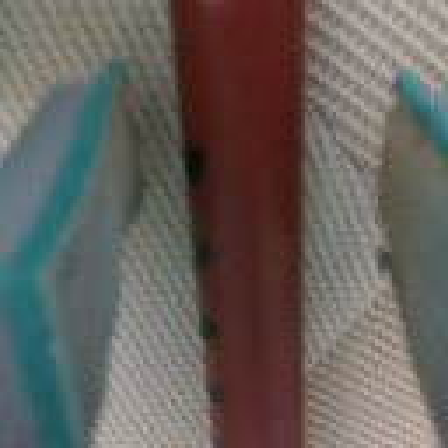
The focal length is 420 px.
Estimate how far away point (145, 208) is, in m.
0.104
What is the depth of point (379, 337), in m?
0.113
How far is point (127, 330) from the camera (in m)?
0.118
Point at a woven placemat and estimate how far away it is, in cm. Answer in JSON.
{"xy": [351, 264], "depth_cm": 10.6}
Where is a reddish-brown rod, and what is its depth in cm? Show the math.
Pixel: (243, 211)
Edge pixels: (194, 224), (299, 224)
Apparent size = 299 − 194 = 105 px
Actual size ≈ 2.0 cm
Depth = focal length × actual size ÷ apparent size = 420 × 2.0 ÷ 105 = 8.0 cm
